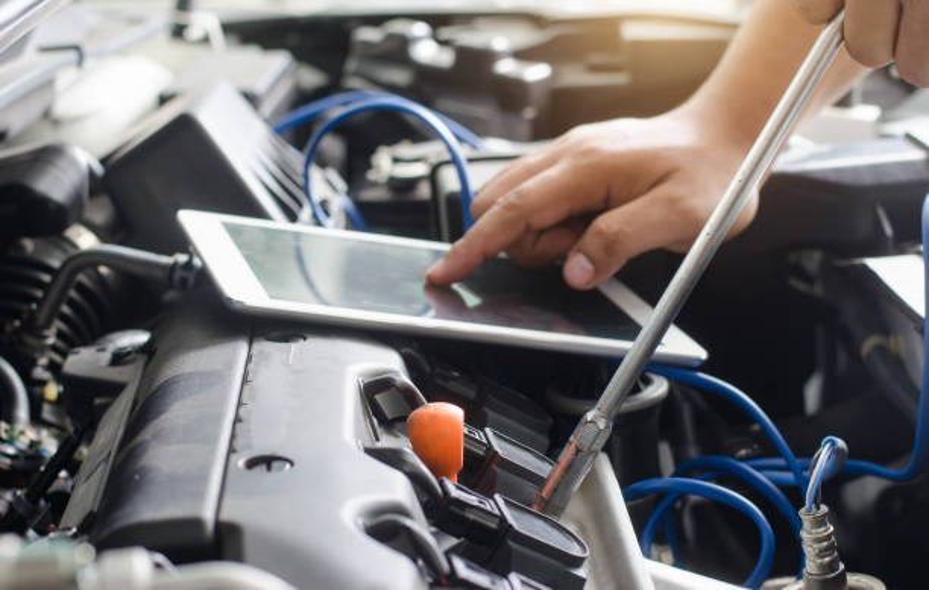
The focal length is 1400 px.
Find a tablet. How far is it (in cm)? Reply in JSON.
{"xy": [406, 293], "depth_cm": 54.8}
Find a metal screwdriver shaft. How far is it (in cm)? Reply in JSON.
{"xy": [685, 276], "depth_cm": 48.7}
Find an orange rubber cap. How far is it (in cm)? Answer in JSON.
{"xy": [439, 437], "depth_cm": 44.3}
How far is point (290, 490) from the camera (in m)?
0.40
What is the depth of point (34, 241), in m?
0.59
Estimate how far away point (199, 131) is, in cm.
59.6
